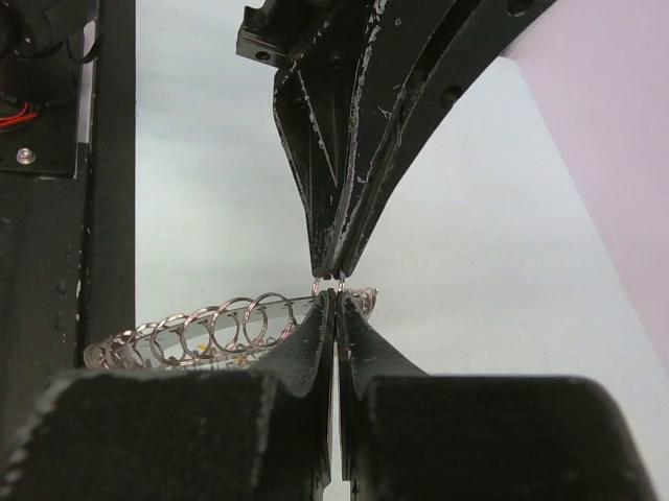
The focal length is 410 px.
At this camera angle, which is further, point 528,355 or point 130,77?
point 528,355

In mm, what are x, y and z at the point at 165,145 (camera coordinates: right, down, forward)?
(-185, -115, 434)

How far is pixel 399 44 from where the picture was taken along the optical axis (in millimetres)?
128

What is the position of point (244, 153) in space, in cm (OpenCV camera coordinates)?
(-10.9, -11.4, 47.0)

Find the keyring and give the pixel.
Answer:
(214, 327)

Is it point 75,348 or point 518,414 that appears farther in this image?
point 75,348

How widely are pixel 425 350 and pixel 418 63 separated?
0.367 metres

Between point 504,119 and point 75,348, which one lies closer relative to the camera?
point 75,348

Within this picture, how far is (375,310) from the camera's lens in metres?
0.452

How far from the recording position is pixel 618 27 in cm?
65.1

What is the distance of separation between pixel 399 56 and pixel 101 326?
32.6 cm

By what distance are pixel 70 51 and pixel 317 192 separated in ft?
1.199

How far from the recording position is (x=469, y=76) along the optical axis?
0.136 metres

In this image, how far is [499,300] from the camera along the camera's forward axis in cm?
53.3

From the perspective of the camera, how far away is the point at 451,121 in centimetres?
65.9

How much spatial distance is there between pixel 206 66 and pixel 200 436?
0.553m

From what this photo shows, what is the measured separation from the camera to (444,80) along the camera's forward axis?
13.6cm

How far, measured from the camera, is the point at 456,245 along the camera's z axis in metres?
0.544
